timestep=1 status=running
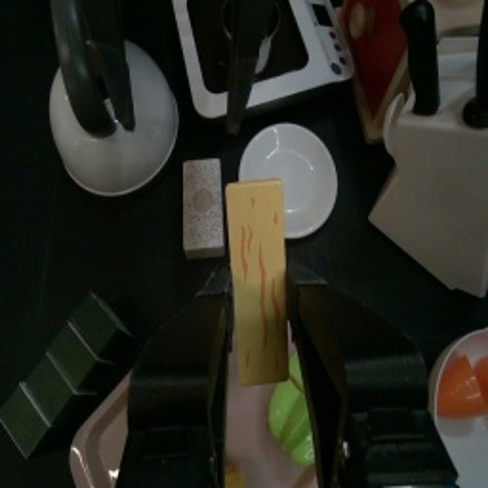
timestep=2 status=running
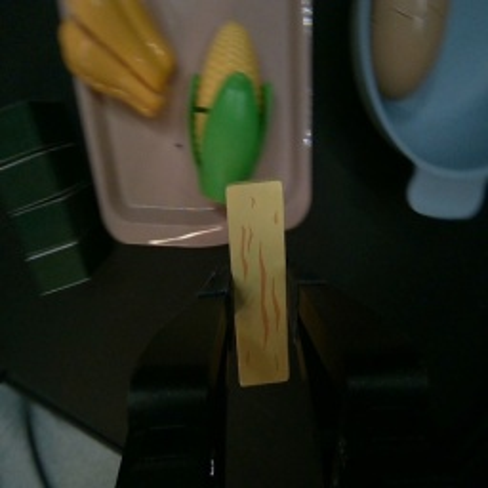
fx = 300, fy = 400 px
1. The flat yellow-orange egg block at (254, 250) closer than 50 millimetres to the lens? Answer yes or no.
No
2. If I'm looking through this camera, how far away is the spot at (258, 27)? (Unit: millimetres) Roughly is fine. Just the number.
188
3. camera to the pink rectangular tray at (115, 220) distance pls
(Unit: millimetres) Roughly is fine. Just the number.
218
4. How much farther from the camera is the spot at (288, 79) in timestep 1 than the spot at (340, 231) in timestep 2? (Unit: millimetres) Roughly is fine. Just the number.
91
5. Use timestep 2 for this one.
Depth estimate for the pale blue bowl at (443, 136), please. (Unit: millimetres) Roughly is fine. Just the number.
184
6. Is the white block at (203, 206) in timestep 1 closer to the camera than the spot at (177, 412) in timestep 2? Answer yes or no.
No
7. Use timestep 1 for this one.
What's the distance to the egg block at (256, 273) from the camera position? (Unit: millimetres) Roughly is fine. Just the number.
127
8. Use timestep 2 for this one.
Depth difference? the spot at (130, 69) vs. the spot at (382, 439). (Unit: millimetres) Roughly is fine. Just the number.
105
